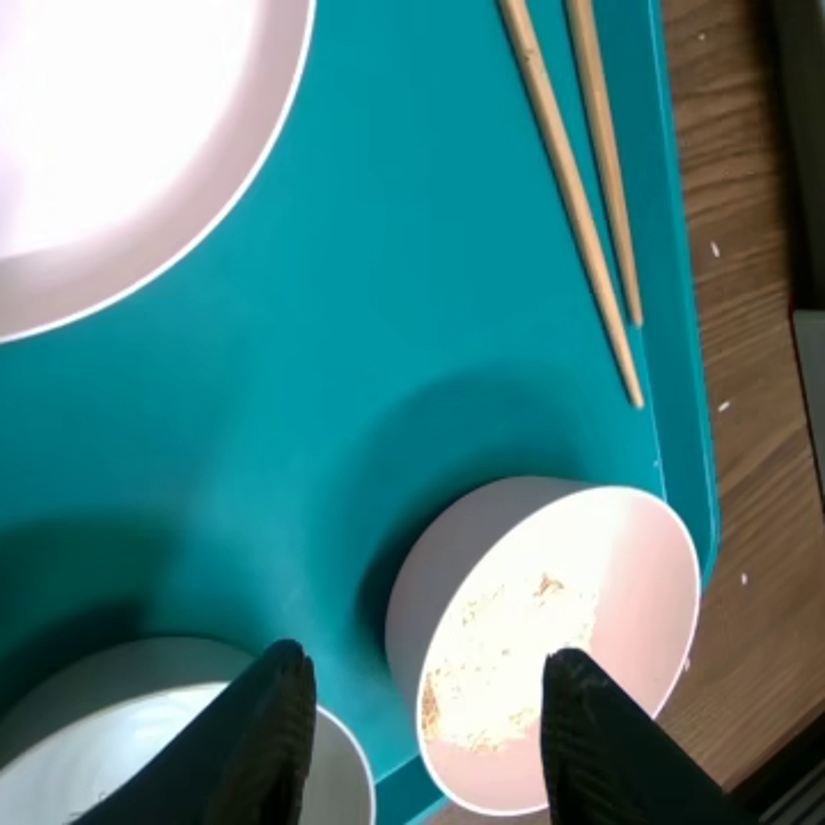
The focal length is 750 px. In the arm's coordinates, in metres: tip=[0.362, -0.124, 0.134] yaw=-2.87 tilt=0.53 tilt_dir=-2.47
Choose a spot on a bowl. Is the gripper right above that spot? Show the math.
Bowl: at (578, 537)
Where the gripper would land: (195, 419)
Gap right in the image ≈ 0.134 m
Gap up in the image ≈ -0.057 m
Image right, in the arm's axes = (cos(yaw), sin(yaw)) = (cos(-2.87), sin(-2.87)) = (-0.963, -0.268)
Image up, in the arm's axes = (-sin(yaw), cos(yaw)) = (0.268, -0.963)
Move = gap right × image right + gap up × image up = 0.134 × (-0.963, -0.268) + (-0.057) × (0.268, -0.963) = (-0.144, 0.019) m
Goal = tip + move = (0.362, -0.124) + (-0.144, 0.019) = (0.218, -0.105) m
Distance to move = √((-0.144)² + 0.019²) = 0.145 m
Lined up (within 0.02 m)? 0.145 ≥ 0.02, so no
